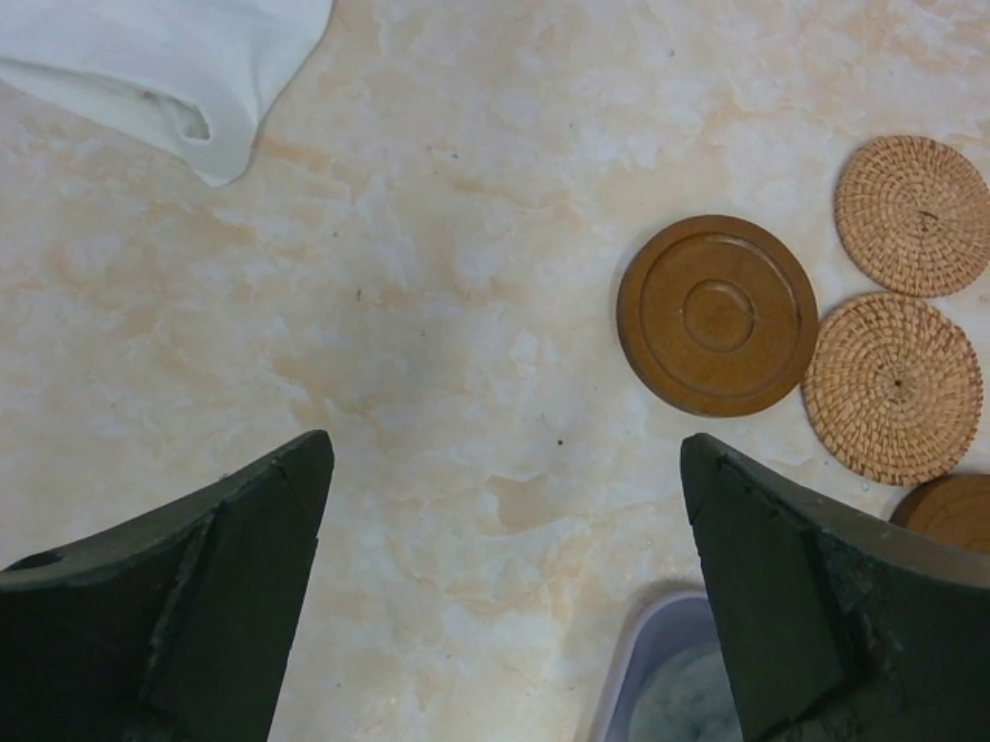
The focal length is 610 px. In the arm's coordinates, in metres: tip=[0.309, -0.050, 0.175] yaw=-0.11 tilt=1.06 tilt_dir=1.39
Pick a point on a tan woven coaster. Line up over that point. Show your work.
Tan woven coaster: pixel (913, 201)
Spot straight below the gripper: (472, 468)
Gap right in the picture ≈ 0.257 m
Gap up in the picture ≈ 0.153 m
Picture right, in the arm's axes = (cos(yaw), sin(yaw)) = (cos(-0.11), sin(-0.11)) = (0.994, -0.110)
Picture up, in the arm's axes = (-sin(yaw), cos(yaw)) = (0.110, 0.994)
Move = gap right * picture right + gap up * picture up = 0.257 * (0.994, -0.110) + 0.153 * (0.110, 0.994) = (0.272, 0.124) m
Target = tip + move = (0.309, -0.050) + (0.272, 0.124) = (0.581, 0.074) m
Length of the move = sqrt(0.272^2 + 0.124^2) = 0.299 m
Lined up before the move (within 0.02 m)? 0.299 >= 0.02, so no
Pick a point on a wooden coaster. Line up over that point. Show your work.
Wooden coaster: pixel (716, 317)
Spot straight below the gripper: (472, 468)
Gap right in the picture ≈ 0.131 m
Gap up in the picture ≈ 0.080 m
Picture right, in the arm's axes = (cos(yaw), sin(yaw)) = (cos(-0.11), sin(-0.11)) = (0.994, -0.110)
Picture up, in the arm's axes = (-sin(yaw), cos(yaw)) = (0.110, 0.994)
Move = gap right * picture right + gap up * picture up = 0.131 * (0.994, -0.110) + 0.080 * (0.110, 0.994) = (0.139, 0.065) m
Target = tip + move = (0.309, -0.050) + (0.139, 0.065) = (0.448, 0.015) m
Length of the move = sqrt(0.139^2 + 0.065^2) = 0.153 m
Lined up before the move (within 0.02 m)? 0.153 >= 0.02, so no
